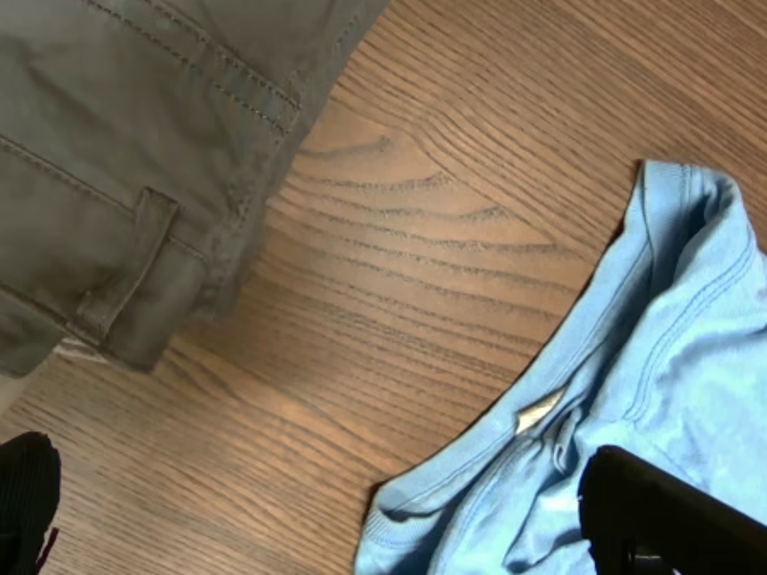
distance from fingertips to the T-shirt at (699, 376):
0.239 m
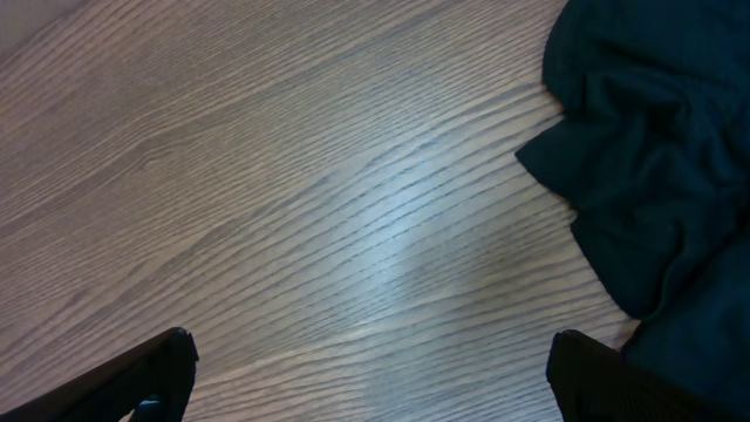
distance from fingertips to the black garment at (641, 157):
0.239 m
